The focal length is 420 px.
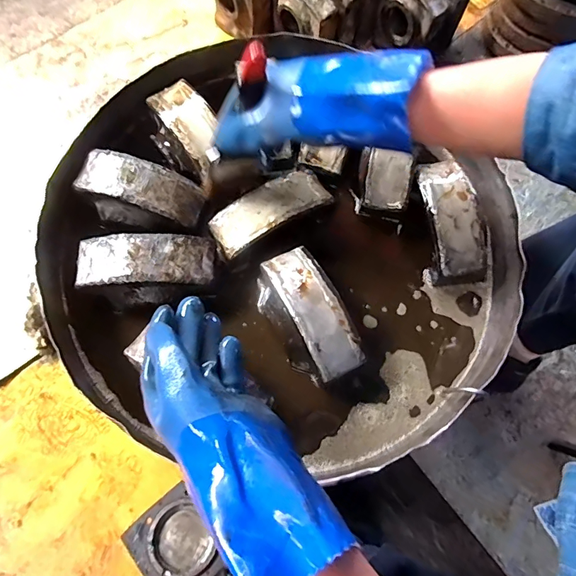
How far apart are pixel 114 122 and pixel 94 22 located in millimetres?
758

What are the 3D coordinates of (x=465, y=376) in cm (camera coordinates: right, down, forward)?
(22.5, 11.1, 52.9)

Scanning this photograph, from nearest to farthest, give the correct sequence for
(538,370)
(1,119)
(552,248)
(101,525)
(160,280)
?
(160,280) < (552,248) < (101,525) < (538,370) < (1,119)

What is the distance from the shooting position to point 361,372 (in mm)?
523

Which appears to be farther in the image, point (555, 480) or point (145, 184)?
point (555, 480)

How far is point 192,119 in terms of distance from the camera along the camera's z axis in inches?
21.36

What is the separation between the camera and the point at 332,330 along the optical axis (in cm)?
47.3

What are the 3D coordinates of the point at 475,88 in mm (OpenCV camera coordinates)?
(156, -166, 349)

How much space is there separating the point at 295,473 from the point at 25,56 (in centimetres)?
126.2

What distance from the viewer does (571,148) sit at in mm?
318

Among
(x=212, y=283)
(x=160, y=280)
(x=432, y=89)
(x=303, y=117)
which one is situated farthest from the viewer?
(x=212, y=283)

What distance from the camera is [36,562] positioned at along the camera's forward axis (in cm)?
76.9

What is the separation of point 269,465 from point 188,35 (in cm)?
114.6

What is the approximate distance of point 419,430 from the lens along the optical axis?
19.91 inches

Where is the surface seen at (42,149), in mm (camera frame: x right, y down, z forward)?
(-591, -333, 1009)

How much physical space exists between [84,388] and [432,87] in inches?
17.73

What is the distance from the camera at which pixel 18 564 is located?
768 millimetres

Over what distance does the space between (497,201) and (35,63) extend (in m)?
1.15

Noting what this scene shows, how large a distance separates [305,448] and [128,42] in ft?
3.68

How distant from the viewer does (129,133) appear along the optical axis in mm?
595

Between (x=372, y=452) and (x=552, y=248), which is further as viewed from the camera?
(x=552, y=248)

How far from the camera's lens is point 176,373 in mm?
296

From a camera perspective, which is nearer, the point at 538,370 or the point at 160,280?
the point at 160,280
